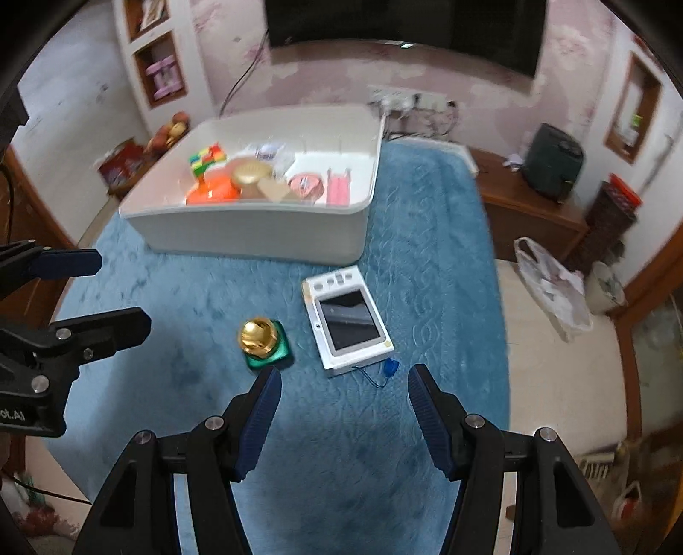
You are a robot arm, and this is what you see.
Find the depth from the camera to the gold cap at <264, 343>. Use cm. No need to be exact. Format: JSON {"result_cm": 19}
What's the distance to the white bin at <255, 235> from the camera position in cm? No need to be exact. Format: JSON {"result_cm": 24}
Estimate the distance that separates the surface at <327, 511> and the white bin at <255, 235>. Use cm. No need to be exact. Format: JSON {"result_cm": 25}
